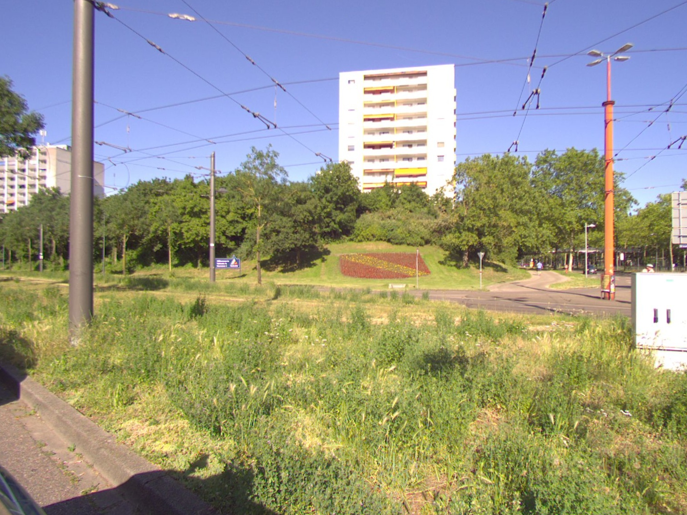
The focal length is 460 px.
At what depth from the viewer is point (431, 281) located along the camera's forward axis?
1656 inches

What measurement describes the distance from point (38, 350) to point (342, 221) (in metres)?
46.4

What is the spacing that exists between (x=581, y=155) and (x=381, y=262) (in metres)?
40.2

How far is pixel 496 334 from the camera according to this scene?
8281mm

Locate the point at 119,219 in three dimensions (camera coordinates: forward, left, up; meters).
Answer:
(37.62, 18.01, 2.98)

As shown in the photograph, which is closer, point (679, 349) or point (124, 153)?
point (679, 349)

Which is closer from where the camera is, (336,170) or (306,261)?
(306,261)

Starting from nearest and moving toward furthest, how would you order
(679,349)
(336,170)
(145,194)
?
(679,349)
(336,170)
(145,194)

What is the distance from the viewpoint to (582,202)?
69.8 meters

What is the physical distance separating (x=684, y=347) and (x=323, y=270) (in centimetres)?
4186

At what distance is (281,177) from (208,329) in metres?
17.6

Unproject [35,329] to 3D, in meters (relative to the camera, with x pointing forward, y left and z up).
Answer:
(7.98, 5.21, -1.19)

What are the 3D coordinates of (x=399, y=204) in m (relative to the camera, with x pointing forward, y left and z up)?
(63.58, -7.89, 7.18)

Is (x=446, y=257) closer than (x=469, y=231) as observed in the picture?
No

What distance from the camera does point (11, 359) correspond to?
668 centimetres

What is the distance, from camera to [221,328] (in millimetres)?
7522

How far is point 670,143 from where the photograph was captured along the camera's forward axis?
14033 mm

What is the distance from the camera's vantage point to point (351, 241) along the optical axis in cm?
5486

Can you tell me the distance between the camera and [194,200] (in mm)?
54650

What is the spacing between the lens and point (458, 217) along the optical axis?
4965cm

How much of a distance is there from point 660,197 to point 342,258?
164 feet

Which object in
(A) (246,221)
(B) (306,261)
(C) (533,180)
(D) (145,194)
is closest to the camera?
(B) (306,261)

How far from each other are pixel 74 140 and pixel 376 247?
4655 cm
